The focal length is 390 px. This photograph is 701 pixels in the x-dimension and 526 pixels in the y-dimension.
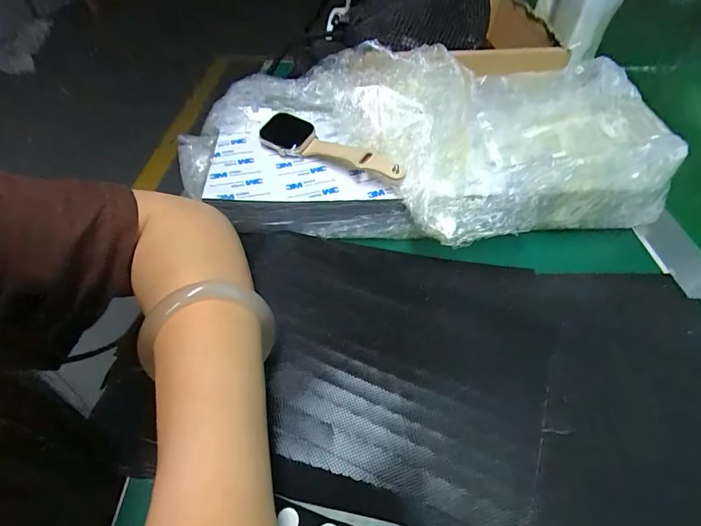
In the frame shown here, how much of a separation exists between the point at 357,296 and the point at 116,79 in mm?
384

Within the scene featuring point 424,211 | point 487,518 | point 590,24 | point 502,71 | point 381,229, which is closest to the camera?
point 487,518

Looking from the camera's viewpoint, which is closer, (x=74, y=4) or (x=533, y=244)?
(x=533, y=244)

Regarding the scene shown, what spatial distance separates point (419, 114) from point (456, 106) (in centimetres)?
2.8

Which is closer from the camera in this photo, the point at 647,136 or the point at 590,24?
the point at 647,136

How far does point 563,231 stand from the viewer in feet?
1.018

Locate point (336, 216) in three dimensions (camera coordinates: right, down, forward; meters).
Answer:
(-0.011, -0.035, 0.292)

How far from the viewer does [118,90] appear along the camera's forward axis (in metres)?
0.452

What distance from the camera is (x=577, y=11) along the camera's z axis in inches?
15.74

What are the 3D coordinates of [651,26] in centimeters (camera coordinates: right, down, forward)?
(97.4, -76.5, 124.9)

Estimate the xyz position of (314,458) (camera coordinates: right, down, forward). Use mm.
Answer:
(-18, 98, 194)

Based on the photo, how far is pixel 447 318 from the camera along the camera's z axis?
28.4cm

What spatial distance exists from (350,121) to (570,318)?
0.728 ft

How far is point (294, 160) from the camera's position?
12.14 inches

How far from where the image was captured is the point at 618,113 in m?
0.299

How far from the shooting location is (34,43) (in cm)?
42.7

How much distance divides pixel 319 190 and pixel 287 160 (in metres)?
0.043

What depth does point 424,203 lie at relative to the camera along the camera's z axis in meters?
0.267

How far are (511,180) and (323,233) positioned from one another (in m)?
0.143

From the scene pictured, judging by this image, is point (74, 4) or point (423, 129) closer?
point (423, 129)

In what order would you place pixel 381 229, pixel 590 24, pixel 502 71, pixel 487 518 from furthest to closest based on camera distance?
pixel 590 24
pixel 502 71
pixel 381 229
pixel 487 518

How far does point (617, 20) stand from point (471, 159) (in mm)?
1369

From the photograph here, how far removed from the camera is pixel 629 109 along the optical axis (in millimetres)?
301
